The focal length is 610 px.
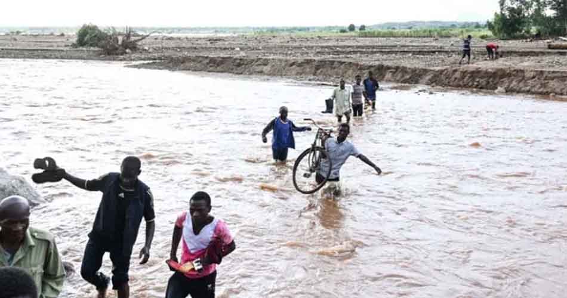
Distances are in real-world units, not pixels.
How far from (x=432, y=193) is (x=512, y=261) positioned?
3.21m

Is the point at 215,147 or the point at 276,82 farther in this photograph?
the point at 276,82

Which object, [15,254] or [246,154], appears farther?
[246,154]

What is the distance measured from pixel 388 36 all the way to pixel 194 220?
71974 millimetres

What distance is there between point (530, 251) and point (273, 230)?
3.44 meters

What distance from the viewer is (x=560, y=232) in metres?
8.64

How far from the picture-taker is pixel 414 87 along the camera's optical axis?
28.8 m

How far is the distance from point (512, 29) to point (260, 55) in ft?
81.0

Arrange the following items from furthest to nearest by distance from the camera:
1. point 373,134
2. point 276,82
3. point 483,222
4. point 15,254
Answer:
point 276,82
point 373,134
point 483,222
point 15,254

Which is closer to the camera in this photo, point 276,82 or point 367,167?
point 367,167

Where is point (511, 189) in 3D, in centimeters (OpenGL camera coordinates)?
(409, -73, -1094)

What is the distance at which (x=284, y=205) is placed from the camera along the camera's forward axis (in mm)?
9891

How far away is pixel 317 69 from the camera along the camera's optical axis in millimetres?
35656

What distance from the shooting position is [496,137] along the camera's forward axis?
16.3 metres

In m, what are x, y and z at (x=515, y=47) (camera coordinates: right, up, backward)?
(15.72, 6.90, -41.41)

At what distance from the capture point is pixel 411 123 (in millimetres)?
18594

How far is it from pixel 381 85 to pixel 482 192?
19775mm

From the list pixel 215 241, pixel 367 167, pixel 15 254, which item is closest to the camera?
pixel 15 254

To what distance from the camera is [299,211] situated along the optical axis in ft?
31.3

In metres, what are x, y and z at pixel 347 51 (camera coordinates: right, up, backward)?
(4.70, 7.22, -45.19)

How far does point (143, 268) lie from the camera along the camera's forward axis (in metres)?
7.07

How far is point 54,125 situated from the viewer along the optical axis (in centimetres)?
1816

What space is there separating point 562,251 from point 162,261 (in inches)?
200
